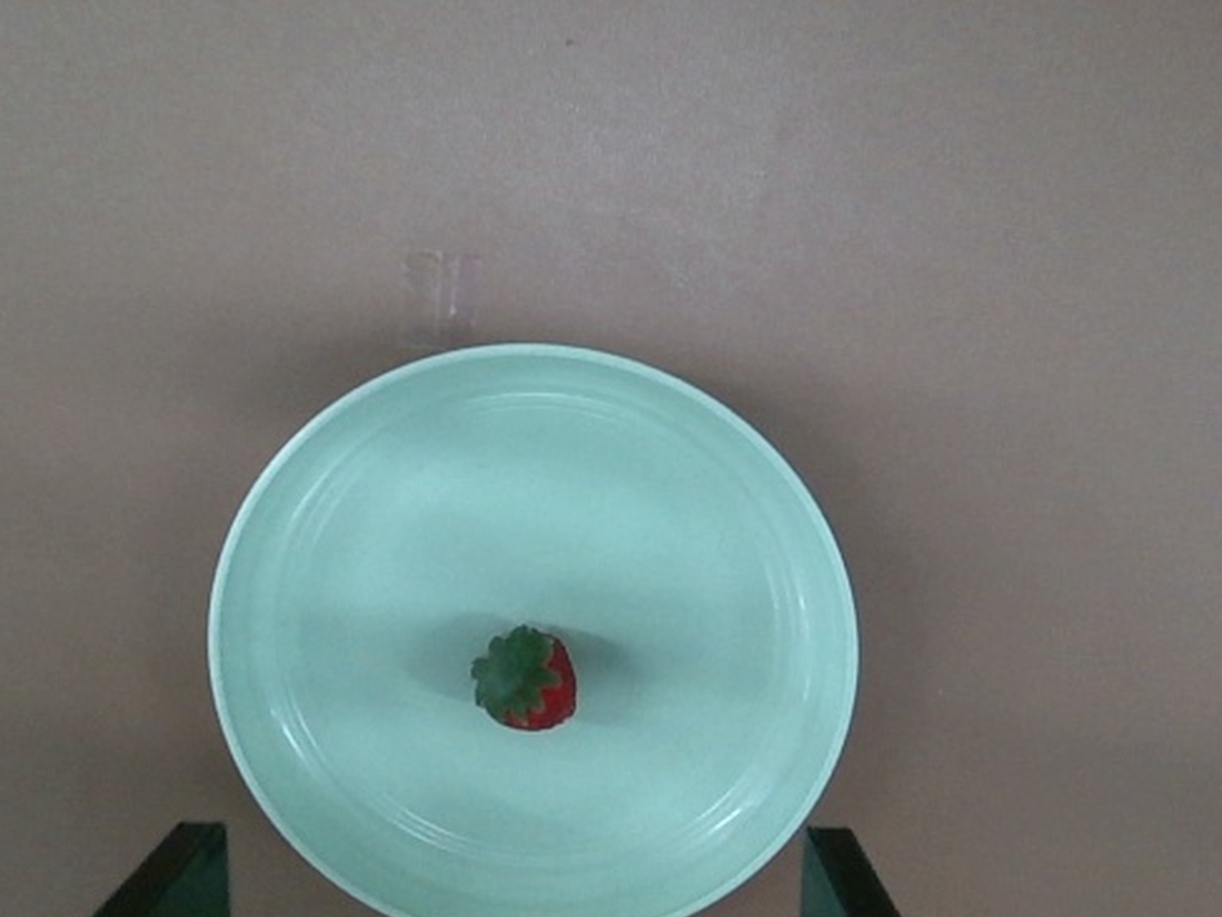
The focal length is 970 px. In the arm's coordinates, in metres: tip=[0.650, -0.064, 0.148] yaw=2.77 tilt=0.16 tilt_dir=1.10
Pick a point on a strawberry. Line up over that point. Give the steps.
Strawberry: at (524, 680)
Going straight down, the gripper lands at: (553, 562)
Offset right in the image: about -0.008 m
Offset up in the image: about -0.029 m
Image right, in the arm's axes = (cos(yaw), sin(yaw)) = (cos(2.77), sin(2.77)) = (-0.932, 0.363)
Image up, in the arm's axes = (-sin(yaw), cos(yaw)) = (-0.363, -0.932)
Move = offset right * image right + offset up * image up = -0.008 * (-0.932, 0.363) + (-0.029) * (-0.363, -0.932) = (0.018, 0.024) m
Goal = tip + move = (0.650, -0.064) + (0.018, 0.024) = (0.668, -0.040) m
Length of the move = sqrt(0.018^2 + 0.024^2) = 0.030 m
Lined up before the move (within 0.02 m)? 0.030 >= 0.02, so no
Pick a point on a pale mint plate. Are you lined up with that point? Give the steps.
Pale mint plate: at (562, 492)
Going straight down, the gripper lands at: (553, 562)
Offset right in the image: about 0.004 m
Offset up in the image: about 0.023 m
Image right, in the arm's axes = (cos(yaw), sin(yaw)) = (cos(2.77), sin(2.77)) = (-0.932, 0.363)
Image up, in the arm's axes = (-sin(yaw), cos(yaw)) = (-0.363, -0.932)
Move = offset right * image right + offset up * image up = 0.004 * (-0.932, 0.363) + 0.023 * (-0.363, -0.932) = (-0.012, -0.020) m
Goal = tip + move = (0.650, -0.064) + (-0.012, -0.020) = (0.638, -0.084) m
Length of the move = sqrt((-0.012)^2 + (-0.020)^2) = 0.023 m
Lined up (within 0.02 m)? 0.023 >= 0.02, so no
